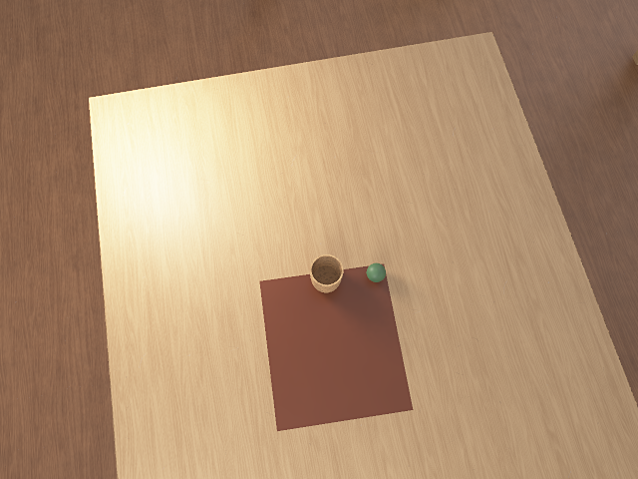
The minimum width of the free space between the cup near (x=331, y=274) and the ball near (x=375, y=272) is 0.05 m.
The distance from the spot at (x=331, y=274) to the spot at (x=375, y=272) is 0.09 m.
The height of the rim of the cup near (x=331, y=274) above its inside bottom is 0.06 m.
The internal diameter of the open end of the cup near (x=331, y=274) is 0.06 m.
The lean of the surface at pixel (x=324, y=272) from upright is 89°.
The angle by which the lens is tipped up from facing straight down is 20°.
